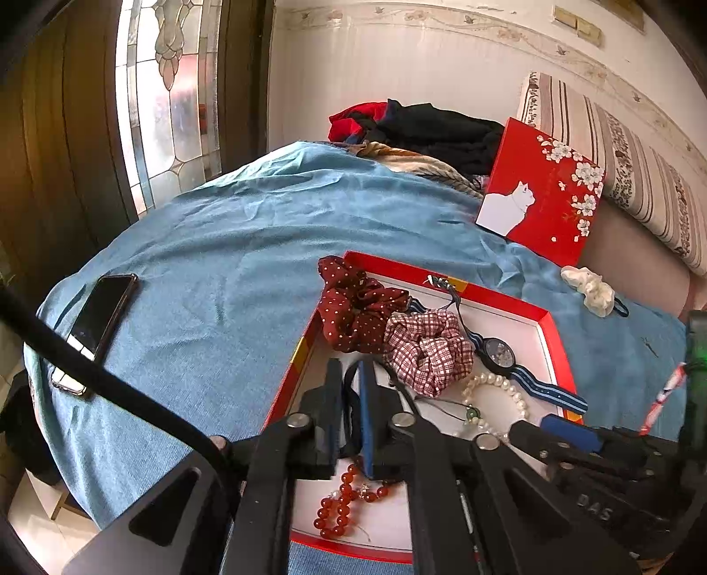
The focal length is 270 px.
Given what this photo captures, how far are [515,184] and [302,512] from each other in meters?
0.551

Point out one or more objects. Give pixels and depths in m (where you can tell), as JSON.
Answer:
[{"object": "thin black band", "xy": [351, 398]}, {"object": "white scrunchie", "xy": [590, 290]}, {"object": "phone", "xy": [95, 327]}, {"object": "white cat", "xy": [510, 209], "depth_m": 0.426}]

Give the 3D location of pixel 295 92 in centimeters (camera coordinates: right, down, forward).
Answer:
(-21.5, -76.1, 79.1)

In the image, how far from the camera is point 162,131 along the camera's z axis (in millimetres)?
540

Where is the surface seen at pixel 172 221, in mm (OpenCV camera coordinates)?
(-287, -118, 351)

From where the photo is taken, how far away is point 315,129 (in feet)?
2.847

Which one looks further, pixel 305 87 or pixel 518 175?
pixel 305 87

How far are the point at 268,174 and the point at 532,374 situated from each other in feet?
1.816

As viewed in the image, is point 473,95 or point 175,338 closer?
point 175,338

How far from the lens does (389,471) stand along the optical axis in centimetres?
6.4

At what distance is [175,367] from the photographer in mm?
190

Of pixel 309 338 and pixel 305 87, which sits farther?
pixel 305 87

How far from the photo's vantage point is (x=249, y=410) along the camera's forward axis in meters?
0.178

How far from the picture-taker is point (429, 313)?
0.221 metres

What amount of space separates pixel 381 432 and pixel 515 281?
1.191 feet

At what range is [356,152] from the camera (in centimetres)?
56.4

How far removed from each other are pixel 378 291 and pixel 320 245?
0.464 feet

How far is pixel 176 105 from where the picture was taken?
0.530 m
